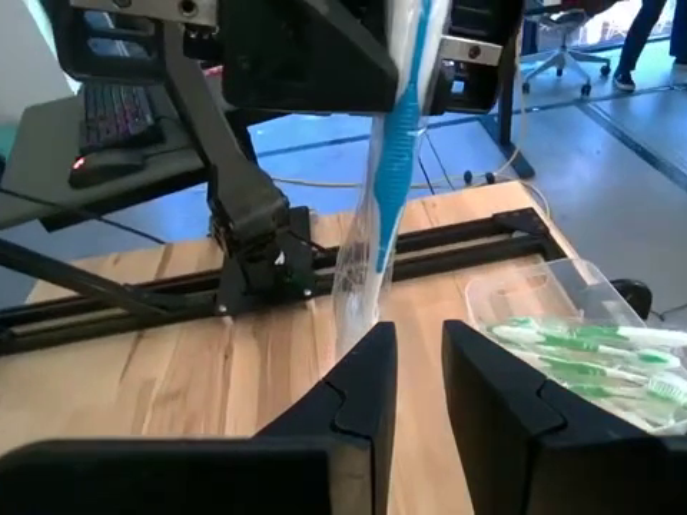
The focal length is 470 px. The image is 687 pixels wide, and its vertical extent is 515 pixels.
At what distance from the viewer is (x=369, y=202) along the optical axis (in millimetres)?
137

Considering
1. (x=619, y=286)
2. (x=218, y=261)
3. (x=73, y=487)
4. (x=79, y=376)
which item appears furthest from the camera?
(x=218, y=261)

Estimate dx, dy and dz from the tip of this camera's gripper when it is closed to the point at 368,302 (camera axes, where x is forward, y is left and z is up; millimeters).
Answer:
(45, 11, 4)

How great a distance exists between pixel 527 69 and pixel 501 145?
1.012 meters

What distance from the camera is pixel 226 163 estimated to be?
1.699ft

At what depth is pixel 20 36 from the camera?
2998mm

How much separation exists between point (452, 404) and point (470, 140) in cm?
285.6

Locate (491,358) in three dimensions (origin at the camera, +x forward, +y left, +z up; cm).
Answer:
(8.0, -2.6, -1.8)

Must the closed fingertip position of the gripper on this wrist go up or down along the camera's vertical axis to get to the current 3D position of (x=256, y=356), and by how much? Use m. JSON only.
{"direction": "down", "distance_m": 0.098}

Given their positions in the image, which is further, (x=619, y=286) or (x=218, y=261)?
(x=218, y=261)

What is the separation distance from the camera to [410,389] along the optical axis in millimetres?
476

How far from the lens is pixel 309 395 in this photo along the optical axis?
0.068m

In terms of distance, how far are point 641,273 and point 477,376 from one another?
1.966 meters

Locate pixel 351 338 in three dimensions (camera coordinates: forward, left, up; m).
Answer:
(0.164, -0.003, -0.029)

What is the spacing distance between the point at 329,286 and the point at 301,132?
9.473 feet

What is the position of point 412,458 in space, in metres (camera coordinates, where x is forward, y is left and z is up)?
(0.419, -0.064, -0.185)

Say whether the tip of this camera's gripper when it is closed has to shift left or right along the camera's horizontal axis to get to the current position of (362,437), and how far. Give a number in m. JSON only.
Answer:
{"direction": "left", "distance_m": 0.017}

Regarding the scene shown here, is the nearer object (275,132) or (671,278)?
(671,278)

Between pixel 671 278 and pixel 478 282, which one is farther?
pixel 671 278

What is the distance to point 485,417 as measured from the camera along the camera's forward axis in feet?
0.235

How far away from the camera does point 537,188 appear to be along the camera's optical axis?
2262mm

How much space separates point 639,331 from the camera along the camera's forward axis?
380 millimetres

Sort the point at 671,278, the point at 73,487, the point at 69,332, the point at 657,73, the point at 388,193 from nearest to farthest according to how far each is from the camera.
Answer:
the point at 73,487 < the point at 388,193 < the point at 69,332 < the point at 671,278 < the point at 657,73

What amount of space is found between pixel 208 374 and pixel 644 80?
3611mm

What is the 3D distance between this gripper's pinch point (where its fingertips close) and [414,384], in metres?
0.393

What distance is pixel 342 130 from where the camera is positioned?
127.90 inches

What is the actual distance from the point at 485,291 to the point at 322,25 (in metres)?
0.481
